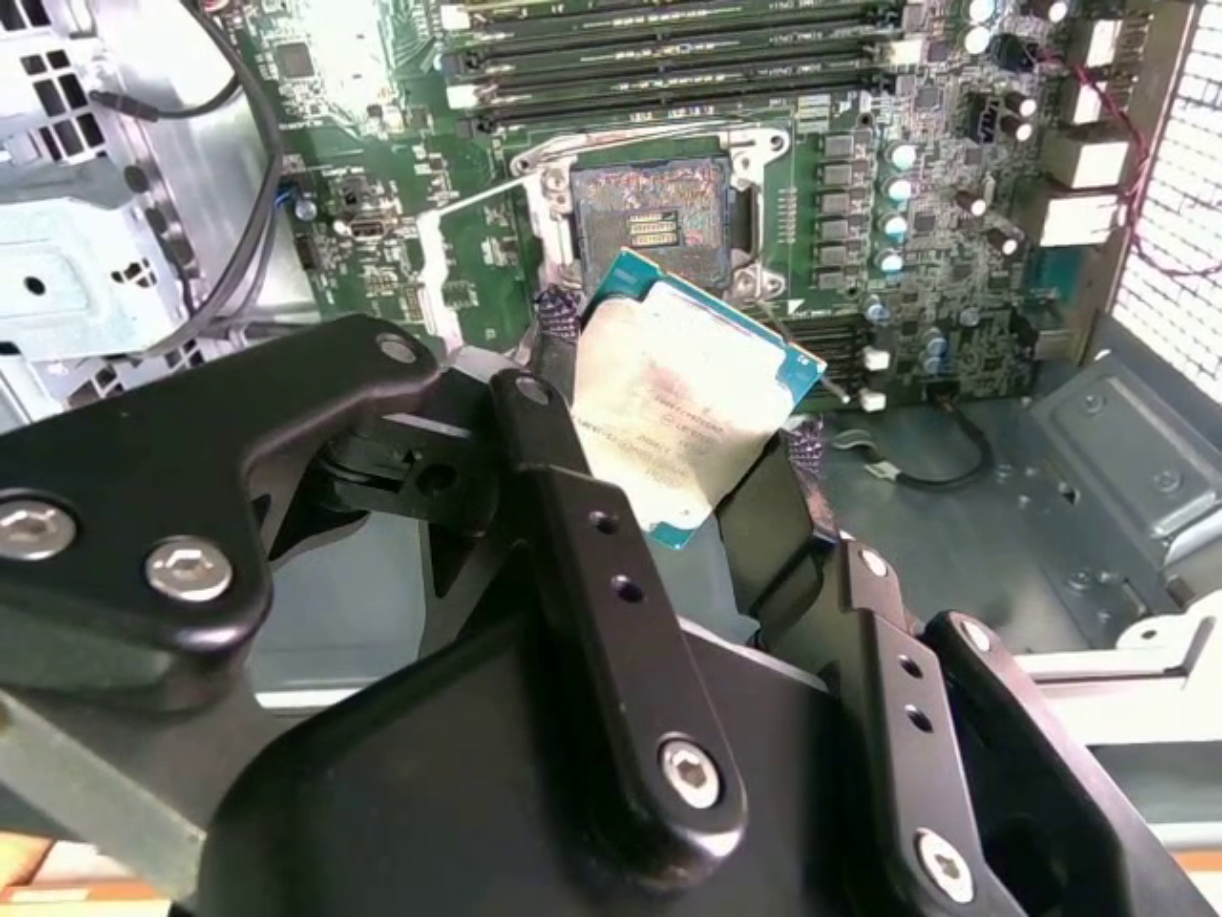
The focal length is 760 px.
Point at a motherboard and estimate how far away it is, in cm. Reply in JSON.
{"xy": [888, 180], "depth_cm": 27.9}
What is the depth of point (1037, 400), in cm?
29.0
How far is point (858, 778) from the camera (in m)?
0.076
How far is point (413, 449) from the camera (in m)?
0.104
